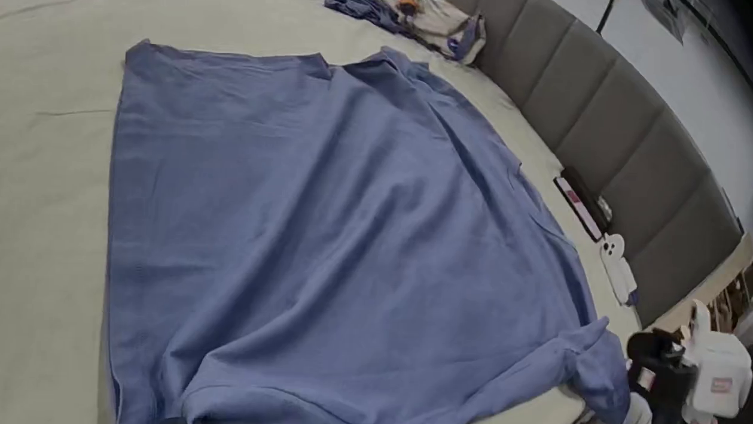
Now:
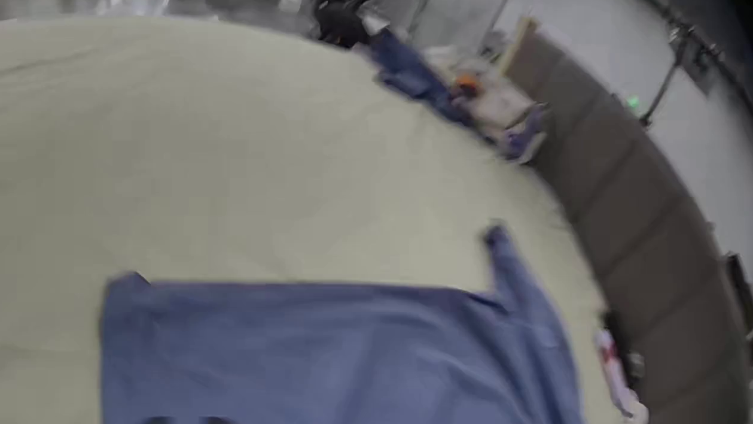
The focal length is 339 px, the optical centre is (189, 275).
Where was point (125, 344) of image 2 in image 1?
[131, 98]
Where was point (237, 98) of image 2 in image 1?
[203, 10]
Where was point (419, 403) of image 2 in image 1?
[357, 137]
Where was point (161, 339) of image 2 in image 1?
[155, 95]
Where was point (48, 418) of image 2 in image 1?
[77, 131]
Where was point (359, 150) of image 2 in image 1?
[298, 33]
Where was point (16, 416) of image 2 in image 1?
[54, 134]
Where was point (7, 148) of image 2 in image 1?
[37, 41]
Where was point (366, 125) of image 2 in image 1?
[307, 24]
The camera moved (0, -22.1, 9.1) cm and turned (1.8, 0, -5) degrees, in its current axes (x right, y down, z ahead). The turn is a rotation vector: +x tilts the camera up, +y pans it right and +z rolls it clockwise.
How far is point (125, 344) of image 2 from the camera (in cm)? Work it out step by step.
Match in image 1: (131, 98)
Lens distortion: too large to triangulate
Estimated depth ≈ 22.6 cm
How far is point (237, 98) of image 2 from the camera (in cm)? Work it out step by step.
Match in image 1: (203, 10)
Lens distortion: too large to triangulate
Estimated depth ≈ 42.2 cm
